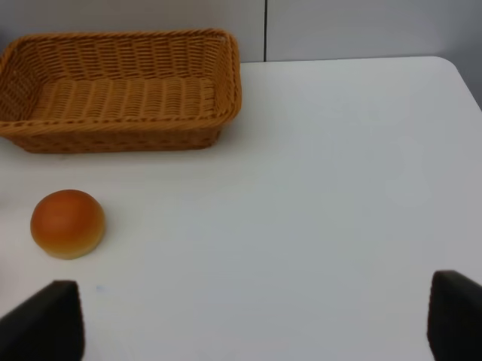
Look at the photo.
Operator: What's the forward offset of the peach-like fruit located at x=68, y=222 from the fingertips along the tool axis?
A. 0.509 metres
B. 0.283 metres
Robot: B. 0.283 metres
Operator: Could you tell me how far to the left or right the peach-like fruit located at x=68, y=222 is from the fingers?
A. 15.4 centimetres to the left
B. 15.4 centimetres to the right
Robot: A. 15.4 centimetres to the left
